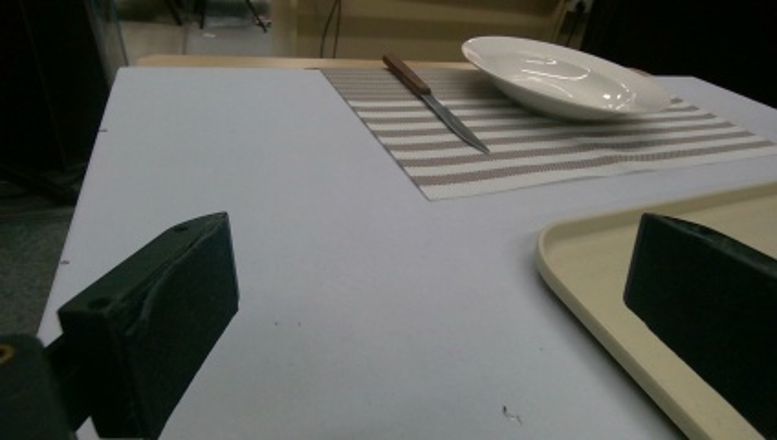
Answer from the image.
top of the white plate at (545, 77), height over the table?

around 1.3 inches

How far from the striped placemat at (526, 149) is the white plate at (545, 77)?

around 7.6 inches

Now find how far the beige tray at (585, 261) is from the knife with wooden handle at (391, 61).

around 12.2 inches

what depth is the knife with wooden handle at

around 17.0 inches

